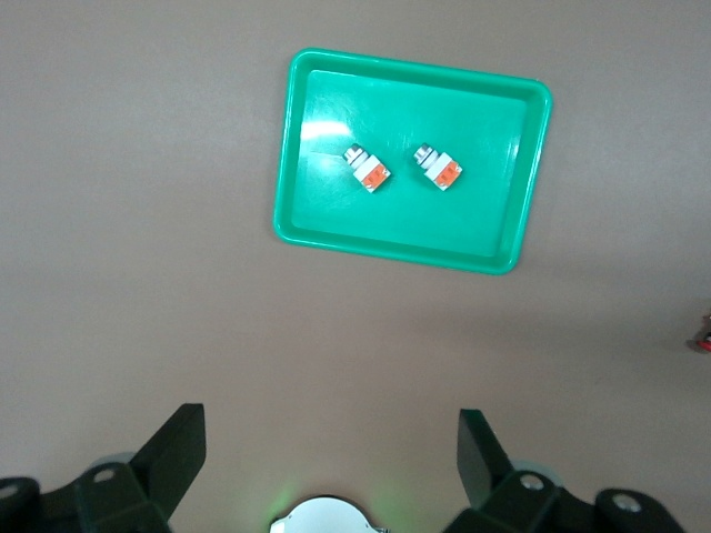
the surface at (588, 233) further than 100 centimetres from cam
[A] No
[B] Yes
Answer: [A] No
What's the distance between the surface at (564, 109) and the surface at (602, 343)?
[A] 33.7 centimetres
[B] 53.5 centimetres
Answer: [A] 33.7 centimetres
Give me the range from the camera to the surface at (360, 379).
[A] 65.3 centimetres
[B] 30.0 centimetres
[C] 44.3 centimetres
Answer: [A] 65.3 centimetres
